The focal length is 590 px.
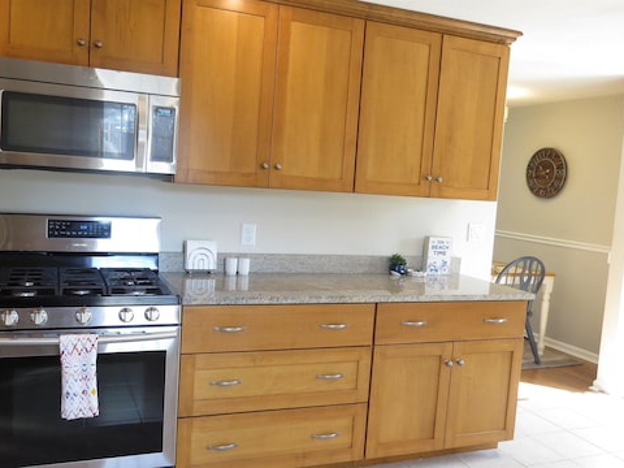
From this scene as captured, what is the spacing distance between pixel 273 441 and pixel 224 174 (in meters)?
1.20

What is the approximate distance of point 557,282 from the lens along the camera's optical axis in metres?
5.56

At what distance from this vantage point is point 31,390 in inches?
84.3

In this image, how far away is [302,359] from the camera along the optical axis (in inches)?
101

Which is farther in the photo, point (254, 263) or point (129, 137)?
point (254, 263)

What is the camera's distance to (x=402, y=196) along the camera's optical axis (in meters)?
3.27

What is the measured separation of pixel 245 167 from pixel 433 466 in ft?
5.65

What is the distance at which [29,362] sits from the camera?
2.12 metres

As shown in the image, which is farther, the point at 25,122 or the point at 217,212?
the point at 217,212

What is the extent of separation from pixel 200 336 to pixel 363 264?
1.20 m

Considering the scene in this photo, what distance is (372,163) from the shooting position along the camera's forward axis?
2949mm

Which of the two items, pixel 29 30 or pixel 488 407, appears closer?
pixel 29 30

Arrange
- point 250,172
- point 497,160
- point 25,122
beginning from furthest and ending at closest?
point 497,160 → point 250,172 → point 25,122

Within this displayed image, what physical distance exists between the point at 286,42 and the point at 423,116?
80cm

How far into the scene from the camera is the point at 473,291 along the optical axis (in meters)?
2.96

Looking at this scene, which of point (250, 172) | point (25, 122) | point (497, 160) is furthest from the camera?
point (497, 160)

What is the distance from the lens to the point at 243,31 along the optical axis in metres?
2.65

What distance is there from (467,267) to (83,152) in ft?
7.53

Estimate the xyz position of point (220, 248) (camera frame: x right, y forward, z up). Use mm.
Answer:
(-468, 2991, -76)

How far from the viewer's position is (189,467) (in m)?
2.42

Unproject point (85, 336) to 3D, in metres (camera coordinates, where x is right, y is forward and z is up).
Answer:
(-0.84, 2.15, -0.38)

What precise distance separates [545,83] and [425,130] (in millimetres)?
2181

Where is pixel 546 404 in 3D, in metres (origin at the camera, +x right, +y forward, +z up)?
(1.56, 4.00, -1.14)
